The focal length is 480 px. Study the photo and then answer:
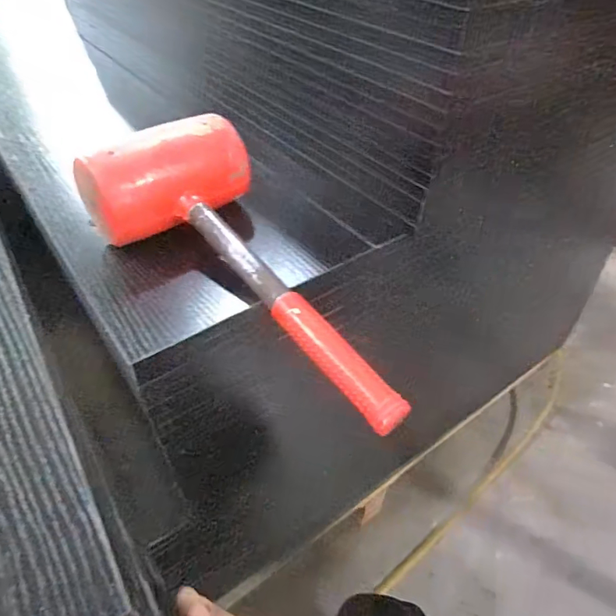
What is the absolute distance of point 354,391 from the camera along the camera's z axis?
0.299m

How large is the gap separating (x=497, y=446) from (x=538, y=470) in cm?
8.7

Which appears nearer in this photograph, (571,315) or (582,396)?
(571,315)

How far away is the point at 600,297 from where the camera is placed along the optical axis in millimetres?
1447

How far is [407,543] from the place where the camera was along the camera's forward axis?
0.862 metres

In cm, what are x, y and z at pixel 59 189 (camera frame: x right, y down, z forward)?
(-24.2, -11.5, 46.3)

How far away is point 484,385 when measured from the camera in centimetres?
93.1

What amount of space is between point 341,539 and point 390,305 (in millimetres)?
420

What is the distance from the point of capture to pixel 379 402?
0.291m

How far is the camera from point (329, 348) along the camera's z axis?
12.35 inches

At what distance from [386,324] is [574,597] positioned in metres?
0.554

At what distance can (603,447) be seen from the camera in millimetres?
1028

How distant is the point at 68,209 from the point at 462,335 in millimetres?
711

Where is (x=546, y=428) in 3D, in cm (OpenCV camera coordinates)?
(50.6, 25.5, 100.8)

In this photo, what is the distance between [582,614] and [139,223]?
0.908 meters

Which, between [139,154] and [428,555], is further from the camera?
[428,555]

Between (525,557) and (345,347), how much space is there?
2.509ft

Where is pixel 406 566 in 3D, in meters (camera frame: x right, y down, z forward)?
(0.177, 0.465, 0.856)

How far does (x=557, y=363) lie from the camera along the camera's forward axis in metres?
1.007

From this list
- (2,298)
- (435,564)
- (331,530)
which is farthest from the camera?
(435,564)

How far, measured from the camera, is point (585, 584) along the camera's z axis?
805mm

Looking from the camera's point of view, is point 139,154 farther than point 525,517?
No

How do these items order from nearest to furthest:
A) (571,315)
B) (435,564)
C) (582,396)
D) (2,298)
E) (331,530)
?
(2,298) < (331,530) < (435,564) < (571,315) < (582,396)
